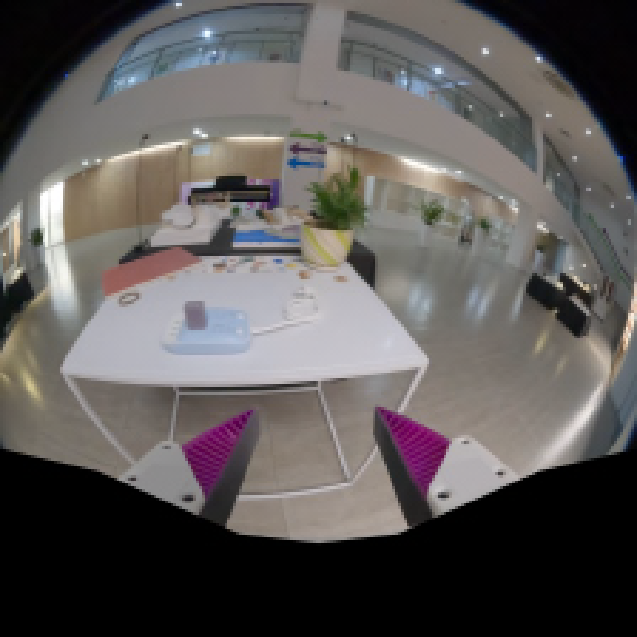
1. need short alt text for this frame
Fisheye view of a gripper with purple ridged fingers facing a table in a bright lobby.
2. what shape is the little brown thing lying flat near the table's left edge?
It's a ring, open in the middle.
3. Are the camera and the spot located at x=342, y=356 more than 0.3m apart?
Yep.
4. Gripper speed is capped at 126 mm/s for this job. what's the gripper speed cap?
126 mm/s
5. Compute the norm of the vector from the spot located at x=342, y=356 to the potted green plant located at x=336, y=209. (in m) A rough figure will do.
Roughly 0.48m.
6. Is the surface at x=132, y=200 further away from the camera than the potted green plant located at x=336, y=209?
Yep.
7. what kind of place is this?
It's a big indoor lobby or atrium with a shiny floor and an upper level behind glass railings.
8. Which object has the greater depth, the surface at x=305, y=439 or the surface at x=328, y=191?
The surface at x=305, y=439.
